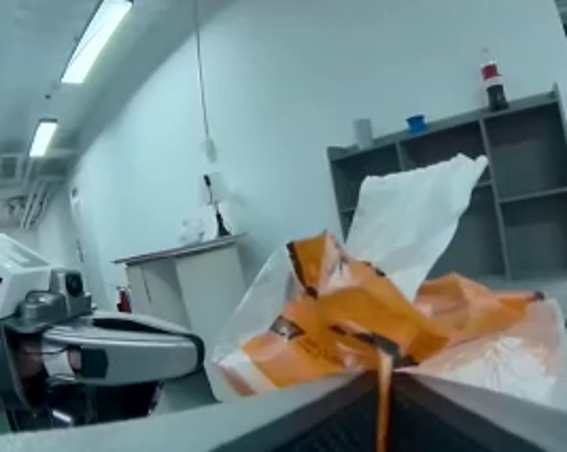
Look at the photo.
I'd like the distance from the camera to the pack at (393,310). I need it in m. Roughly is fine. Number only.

0.1

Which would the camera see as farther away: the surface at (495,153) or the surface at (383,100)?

surface at (383,100)

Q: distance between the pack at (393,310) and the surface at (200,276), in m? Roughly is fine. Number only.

1.5

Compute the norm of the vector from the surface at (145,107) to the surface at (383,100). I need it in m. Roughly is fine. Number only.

2.2

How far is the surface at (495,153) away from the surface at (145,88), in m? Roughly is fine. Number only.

2.8

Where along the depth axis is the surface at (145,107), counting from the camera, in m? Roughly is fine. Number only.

2.7

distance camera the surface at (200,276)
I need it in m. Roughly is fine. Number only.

1.5

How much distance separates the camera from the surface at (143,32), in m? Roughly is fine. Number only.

2.6

